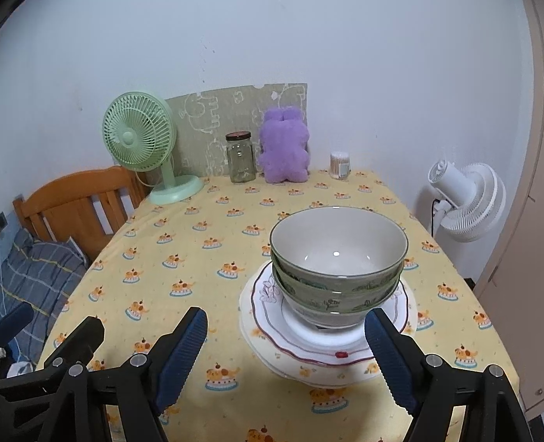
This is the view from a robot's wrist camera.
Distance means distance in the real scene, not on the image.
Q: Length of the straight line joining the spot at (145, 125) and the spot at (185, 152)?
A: The distance is about 26.5cm.
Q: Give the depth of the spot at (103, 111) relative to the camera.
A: 62.3cm.
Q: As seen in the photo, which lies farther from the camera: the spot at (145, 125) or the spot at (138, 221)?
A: Probably the spot at (138, 221).
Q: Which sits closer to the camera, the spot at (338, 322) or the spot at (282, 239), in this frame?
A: The spot at (338, 322) is in front.
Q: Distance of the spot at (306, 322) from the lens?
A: 24.8cm or so.
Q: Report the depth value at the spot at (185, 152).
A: 72.8cm from the camera.
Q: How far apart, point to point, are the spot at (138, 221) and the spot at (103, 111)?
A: 47.2cm
